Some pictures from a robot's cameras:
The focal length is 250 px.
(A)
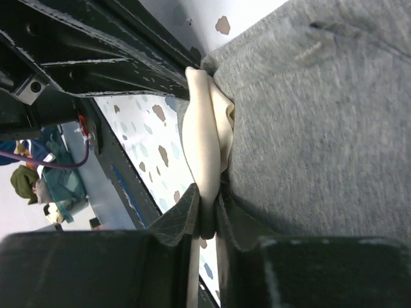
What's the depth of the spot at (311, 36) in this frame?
2.8 inches
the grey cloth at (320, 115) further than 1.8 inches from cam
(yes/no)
yes
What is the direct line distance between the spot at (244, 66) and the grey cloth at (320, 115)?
1.3 inches
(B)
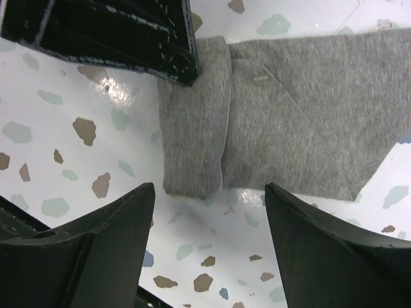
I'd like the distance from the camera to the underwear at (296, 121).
6.5 inches
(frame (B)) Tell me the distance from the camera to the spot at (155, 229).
7.5 inches
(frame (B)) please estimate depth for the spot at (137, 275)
4.6 inches
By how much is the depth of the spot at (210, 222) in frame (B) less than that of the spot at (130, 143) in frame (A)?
3.6 inches
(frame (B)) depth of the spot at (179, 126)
6.3 inches
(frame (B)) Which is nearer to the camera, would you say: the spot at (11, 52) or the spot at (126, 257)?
the spot at (126, 257)
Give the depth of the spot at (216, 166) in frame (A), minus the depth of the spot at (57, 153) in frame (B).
-2.4 inches
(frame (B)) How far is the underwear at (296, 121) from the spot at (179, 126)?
3.0 inches
